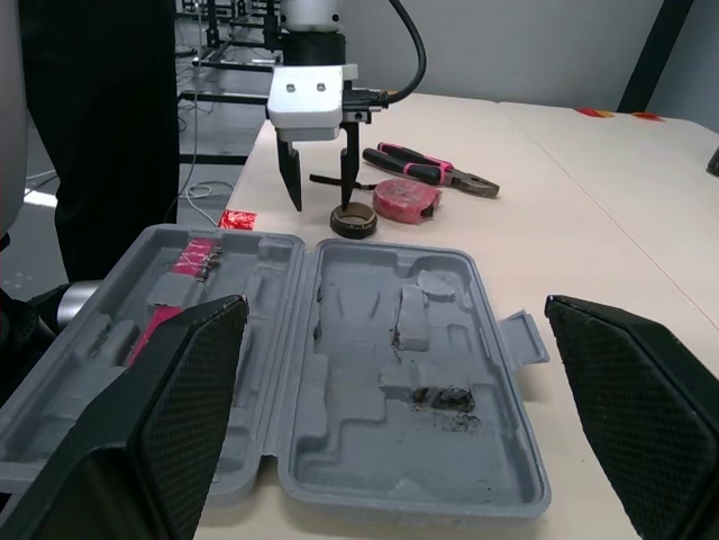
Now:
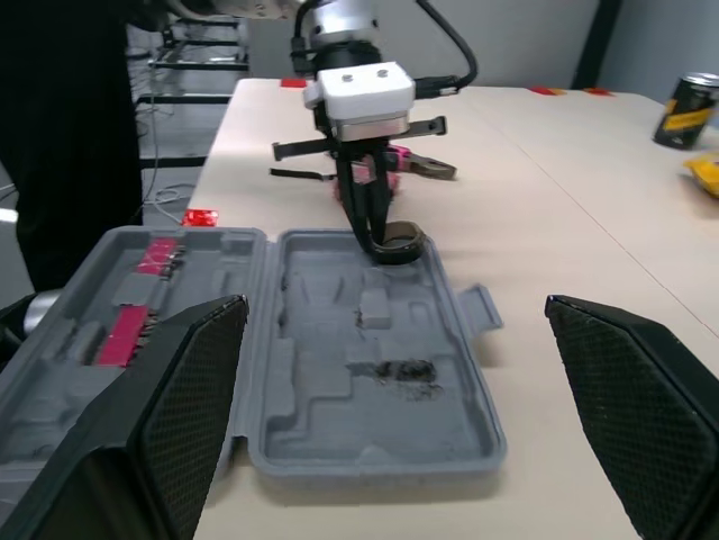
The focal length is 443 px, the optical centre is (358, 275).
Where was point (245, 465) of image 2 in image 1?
[271, 485]
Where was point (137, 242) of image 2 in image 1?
[175, 241]
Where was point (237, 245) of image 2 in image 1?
[275, 251]
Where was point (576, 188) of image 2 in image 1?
[625, 216]
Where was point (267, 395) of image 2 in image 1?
[299, 412]
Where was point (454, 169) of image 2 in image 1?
[497, 187]
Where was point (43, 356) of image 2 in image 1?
[76, 351]
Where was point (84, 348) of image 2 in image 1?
[117, 346]
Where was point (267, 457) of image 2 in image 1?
[297, 480]
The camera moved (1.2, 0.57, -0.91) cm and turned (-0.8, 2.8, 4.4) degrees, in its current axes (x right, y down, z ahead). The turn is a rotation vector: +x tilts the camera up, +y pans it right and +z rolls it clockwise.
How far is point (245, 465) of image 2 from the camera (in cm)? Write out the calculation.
Match in image 1: (271, 485)
Lens distortion: small
Corrected for the turn = (271, 485) rotated by (0.8, -2.8, -4.4) degrees = (265, 486)
Parallax in y = 486 - 465 = 21 px
Pixels from centre = 486 - 275 = 211 px
Depth = (focal length * move down - pixels from centre * move ahead) / parallax = (443 * 0.57 - 211 * (-0.91)) / 21 = (252.51 - (-192.01)) / 21 = 444.52 / 21 = 21.2 cm
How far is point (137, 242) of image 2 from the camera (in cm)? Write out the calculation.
Match in image 1: (175, 241)
Lens distortion: small
Corrected for the turn = (175, 241) rotated by (0.8, -2.8, -4.4) degrees = (147, 249)
Parallax in x = 147 - 137 = 10 px
Pixels from centre = 147 - 358 = -211 px
Depth = (focal length * move right - pixels from centre * move ahead) / parallax = (443 * 1.2 - (-211) * (-0.91)) / 10 = (531.6 - 192.01) / 10 = 339.59 / 10 = 34.0 cm
